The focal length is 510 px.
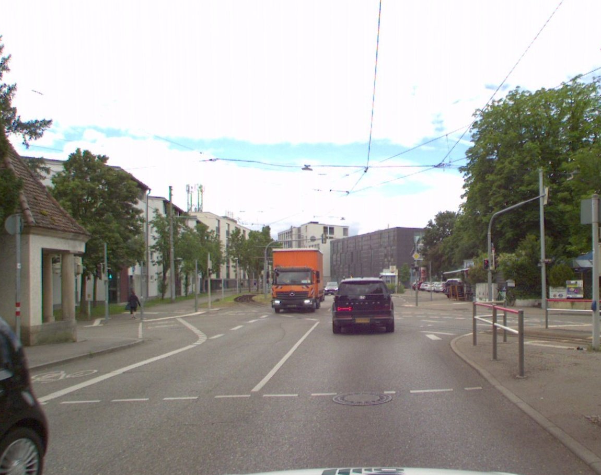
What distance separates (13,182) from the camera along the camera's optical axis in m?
13.0

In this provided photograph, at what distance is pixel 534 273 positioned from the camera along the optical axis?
3117 centimetres

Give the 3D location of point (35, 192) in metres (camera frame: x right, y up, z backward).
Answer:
(-7.51, 1.21, -15.70)

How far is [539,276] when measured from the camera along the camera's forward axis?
103ft

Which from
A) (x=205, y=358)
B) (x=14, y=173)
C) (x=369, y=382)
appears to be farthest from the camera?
(x=14, y=173)

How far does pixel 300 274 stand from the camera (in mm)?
29471

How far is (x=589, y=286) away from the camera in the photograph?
2853 centimetres

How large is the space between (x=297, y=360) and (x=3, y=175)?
8.40 m

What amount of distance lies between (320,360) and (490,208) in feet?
114

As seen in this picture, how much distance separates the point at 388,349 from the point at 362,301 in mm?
3317

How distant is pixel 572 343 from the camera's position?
35.5 ft

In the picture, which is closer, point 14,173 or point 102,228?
point 14,173

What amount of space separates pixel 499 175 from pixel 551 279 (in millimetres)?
14181

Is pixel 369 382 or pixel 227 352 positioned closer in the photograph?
pixel 369 382

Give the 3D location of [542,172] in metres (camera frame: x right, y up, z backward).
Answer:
(17.93, 4.73, -35.92)

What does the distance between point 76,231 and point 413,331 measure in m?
10.4

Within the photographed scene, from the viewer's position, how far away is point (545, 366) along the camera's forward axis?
7524 millimetres

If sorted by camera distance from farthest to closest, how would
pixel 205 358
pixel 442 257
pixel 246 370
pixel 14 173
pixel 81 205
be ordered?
1. pixel 442 257
2. pixel 81 205
3. pixel 14 173
4. pixel 205 358
5. pixel 246 370

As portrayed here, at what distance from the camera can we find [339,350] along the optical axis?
10.9 meters

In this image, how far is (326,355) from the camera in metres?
10.5

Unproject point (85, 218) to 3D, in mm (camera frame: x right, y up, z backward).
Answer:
(-12505, 981, -31981)

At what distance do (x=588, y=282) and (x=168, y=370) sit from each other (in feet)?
94.9

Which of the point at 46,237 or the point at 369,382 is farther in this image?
the point at 46,237
